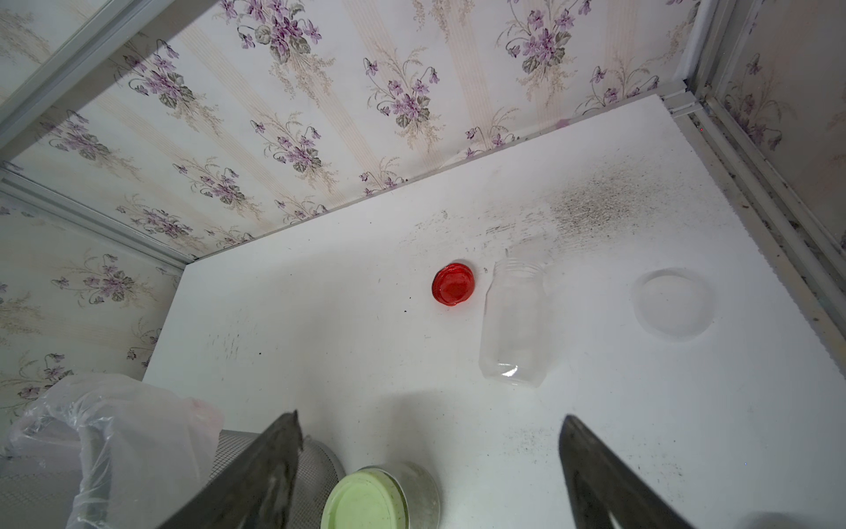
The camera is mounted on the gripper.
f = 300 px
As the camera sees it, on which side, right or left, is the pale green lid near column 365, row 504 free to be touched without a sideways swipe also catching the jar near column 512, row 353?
Left.
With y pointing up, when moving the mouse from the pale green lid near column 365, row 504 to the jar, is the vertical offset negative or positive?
Positive.
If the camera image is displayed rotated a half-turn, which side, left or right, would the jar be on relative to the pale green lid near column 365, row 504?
Left.
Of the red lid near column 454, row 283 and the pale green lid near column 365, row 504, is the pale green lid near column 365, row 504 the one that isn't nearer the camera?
No.
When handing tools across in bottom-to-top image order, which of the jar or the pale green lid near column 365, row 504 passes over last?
The jar.
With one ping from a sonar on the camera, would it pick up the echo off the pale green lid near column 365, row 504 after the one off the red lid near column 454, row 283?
No.
